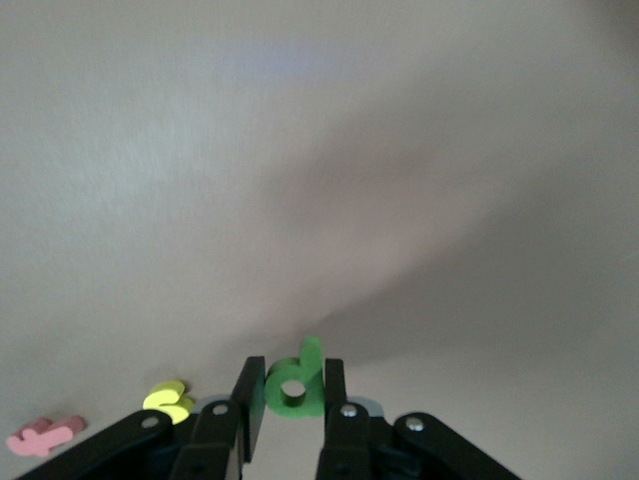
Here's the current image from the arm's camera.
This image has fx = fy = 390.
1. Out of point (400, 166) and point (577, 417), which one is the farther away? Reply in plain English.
My answer is point (577, 417).
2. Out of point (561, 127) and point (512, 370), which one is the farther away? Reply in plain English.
My answer is point (512, 370).
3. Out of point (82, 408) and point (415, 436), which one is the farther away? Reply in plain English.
My answer is point (82, 408).
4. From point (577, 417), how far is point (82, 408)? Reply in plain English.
That's roughly 9.9 inches.
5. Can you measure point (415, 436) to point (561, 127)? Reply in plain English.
Roughly 5.4 inches.
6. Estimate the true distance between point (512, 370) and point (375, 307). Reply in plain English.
About 3.0 inches apart.
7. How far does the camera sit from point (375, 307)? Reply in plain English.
I'd estimate 7.1 inches.
